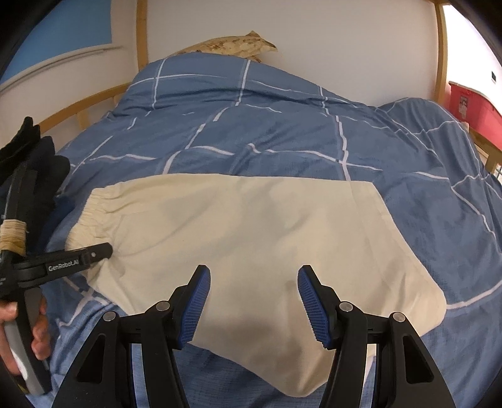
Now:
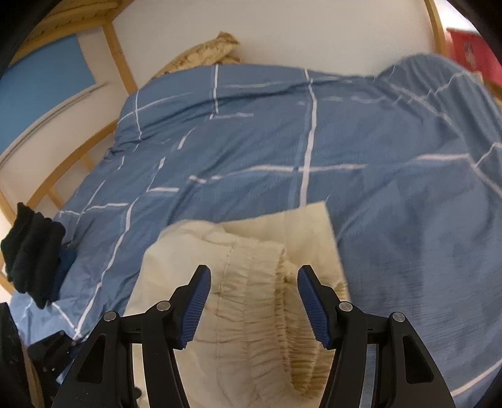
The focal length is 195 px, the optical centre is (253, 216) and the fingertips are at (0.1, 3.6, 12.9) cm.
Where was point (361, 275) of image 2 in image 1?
[402, 228]
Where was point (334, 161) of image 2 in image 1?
[361, 162]
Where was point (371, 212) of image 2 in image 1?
[395, 197]
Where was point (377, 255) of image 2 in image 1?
[407, 220]
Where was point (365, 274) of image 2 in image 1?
[404, 229]
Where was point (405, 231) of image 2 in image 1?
[417, 210]
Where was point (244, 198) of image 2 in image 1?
[304, 171]
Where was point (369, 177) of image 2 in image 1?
[388, 177]
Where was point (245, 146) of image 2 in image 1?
[291, 134]
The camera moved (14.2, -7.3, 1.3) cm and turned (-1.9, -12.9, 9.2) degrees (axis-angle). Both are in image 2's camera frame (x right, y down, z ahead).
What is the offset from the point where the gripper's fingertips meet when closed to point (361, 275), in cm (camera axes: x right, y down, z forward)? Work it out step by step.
In image 1: (402, 228)
Lens distortion: too large to triangulate
Estimated depth ≈ 13.6 cm
Right of the camera ≈ 8.9 cm
Down from the camera ≈ 4.8 cm
Offset = (right, down, depth) - fingertips = (8.9, 4.8, 13.6) - (0.1, 3.6, 12.9) = (8.8, 1.2, 0.7) cm
Is that point where the fingertips would close? no
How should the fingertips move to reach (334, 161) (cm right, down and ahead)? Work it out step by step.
In image 1: (361, 162)
Lens distortion: too large to triangulate
Estimated depth ≈ 25.0 cm
Right of the camera ≈ 11.5 cm
Down from the camera ≈ -7.8 cm
Offset = (right, down, depth) - fingertips = (11.5, -7.8, 25.0) - (0.1, 3.6, 12.9) = (11.4, -11.4, 12.1) cm
Is that point where the fingertips would close? no
